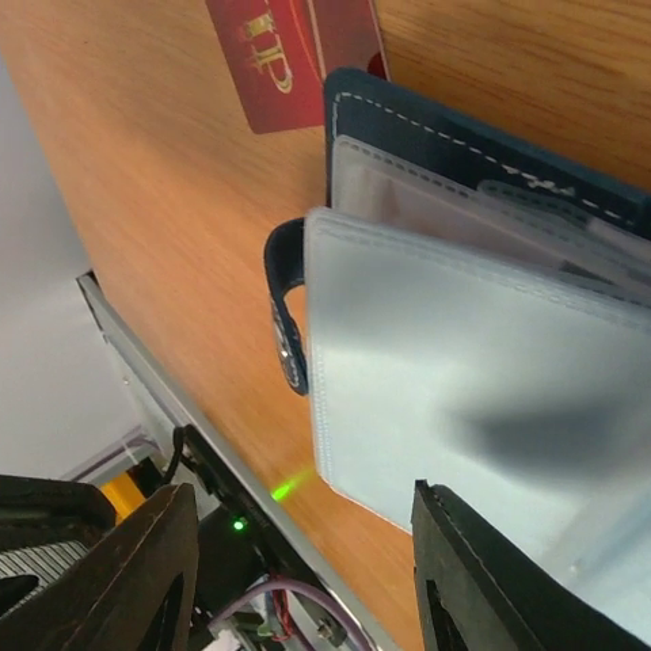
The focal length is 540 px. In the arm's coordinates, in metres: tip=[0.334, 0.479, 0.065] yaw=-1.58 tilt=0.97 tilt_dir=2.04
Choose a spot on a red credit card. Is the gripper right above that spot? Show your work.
Red credit card: at (282, 46)
Going straight down, the gripper lands at: (407, 433)
Gap right in the image: about -0.066 m
Gap up in the image: about 0.049 m
Image right, in the arm's axes = (cos(yaw), sin(yaw)) = (cos(-1.58), sin(-1.58)) = (-0.009, -1.000)
Image up, in the arm's axes = (-sin(yaw), cos(yaw)) = (1.000, -0.009)
Move = gap right * image right + gap up * image up = -0.066 * (-0.009, -1.000) + 0.049 * (1.000, -0.009) = (0.050, 0.066) m
Target = tip + move = (0.334, 0.479) + (0.050, 0.066) = (0.384, 0.545) m
Distance to move = sqrt(0.050^2 + 0.066^2) = 0.083 m
Lined up (within 0.02 m)? 0.083 >= 0.02, so no
